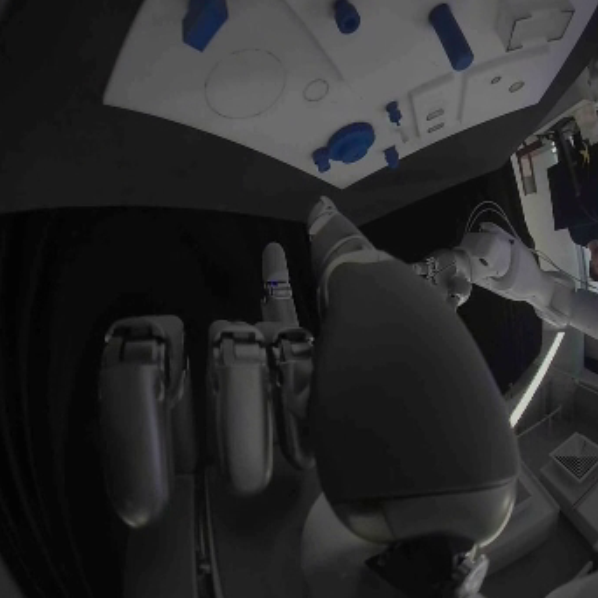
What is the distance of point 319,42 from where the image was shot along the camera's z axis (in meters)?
0.122

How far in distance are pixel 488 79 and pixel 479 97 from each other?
0.127 feet

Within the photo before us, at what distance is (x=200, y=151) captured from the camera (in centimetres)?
20.5

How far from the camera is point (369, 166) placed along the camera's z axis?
35.7 cm

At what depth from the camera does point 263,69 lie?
13.9 cm

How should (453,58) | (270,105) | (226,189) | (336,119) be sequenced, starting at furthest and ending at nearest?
(226,189), (336,119), (270,105), (453,58)

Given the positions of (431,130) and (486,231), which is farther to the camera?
(486,231)

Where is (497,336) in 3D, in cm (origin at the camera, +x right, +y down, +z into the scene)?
(123.4, 19.1, 113.0)

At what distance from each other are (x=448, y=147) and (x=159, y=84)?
1.494 feet

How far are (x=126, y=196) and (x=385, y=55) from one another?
27.0cm

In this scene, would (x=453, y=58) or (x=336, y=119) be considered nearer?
(x=453, y=58)

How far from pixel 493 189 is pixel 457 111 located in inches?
61.36

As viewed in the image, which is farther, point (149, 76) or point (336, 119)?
point (336, 119)

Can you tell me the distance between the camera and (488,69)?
0.148 metres

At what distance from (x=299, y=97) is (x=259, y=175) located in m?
0.125

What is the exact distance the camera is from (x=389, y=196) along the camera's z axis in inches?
22.31

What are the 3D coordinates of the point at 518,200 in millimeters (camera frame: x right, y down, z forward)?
(1628, -611, 1213)

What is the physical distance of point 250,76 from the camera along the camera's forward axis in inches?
5.59

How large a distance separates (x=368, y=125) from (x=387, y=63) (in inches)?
3.52

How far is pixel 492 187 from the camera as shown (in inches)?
47.46

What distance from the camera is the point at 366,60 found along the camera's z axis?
14.0cm

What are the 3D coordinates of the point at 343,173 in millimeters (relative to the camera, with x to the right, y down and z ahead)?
(70, -164, 357)

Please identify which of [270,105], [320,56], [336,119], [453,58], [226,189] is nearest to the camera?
[453,58]
